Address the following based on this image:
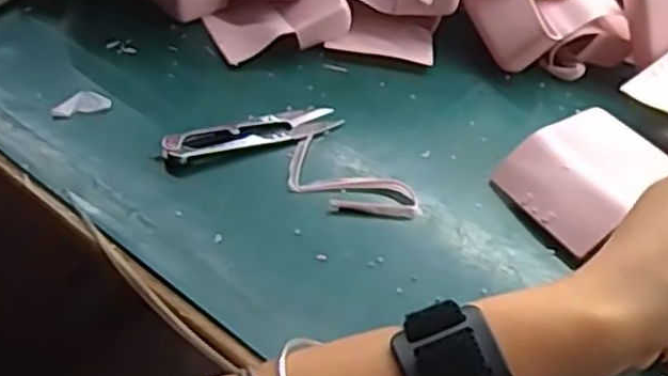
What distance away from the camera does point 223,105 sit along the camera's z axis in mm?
455

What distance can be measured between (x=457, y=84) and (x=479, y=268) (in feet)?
0.493

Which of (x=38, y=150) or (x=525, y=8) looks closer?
(x=38, y=150)

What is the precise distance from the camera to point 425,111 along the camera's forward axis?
18.85 inches

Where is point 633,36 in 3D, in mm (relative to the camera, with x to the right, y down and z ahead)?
(189, -96, 503)

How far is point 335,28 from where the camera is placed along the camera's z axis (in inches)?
19.74

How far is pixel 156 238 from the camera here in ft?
1.244

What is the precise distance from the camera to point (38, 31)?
502 mm

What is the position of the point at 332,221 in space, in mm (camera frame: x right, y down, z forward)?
(-1, 17, 402)

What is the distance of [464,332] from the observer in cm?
28.2

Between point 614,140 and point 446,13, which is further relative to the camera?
point 446,13

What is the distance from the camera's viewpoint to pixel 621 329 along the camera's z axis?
0.933ft

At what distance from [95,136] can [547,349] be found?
0.262 metres

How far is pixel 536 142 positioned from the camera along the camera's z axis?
433mm

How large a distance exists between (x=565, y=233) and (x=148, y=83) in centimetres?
24.8

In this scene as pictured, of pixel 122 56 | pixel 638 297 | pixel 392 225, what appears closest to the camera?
pixel 638 297

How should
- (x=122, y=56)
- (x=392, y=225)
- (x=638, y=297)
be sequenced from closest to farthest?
(x=638, y=297) → (x=392, y=225) → (x=122, y=56)

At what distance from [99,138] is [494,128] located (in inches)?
8.92

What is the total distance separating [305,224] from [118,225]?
0.090 meters

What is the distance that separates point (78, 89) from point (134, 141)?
0.187 ft

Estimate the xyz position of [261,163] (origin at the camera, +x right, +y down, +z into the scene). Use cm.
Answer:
(-3.8, -1.3, 42.3)

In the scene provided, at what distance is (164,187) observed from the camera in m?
0.409
